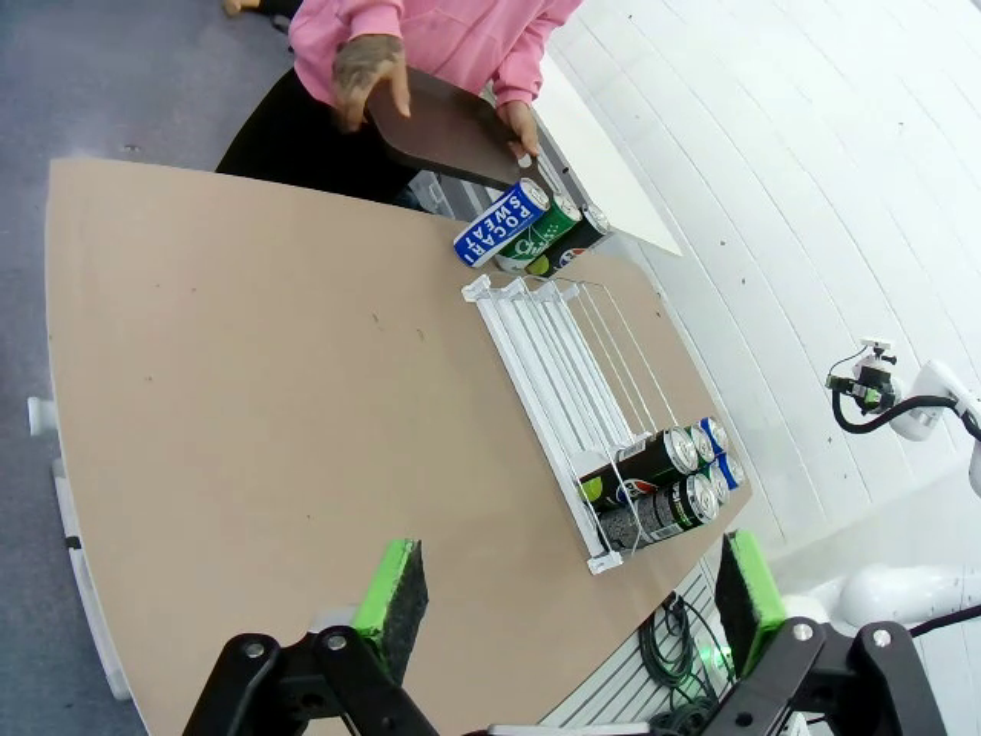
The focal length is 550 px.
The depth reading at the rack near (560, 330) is 806 mm.
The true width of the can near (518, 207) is 50 mm.
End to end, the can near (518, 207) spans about 141 mm.
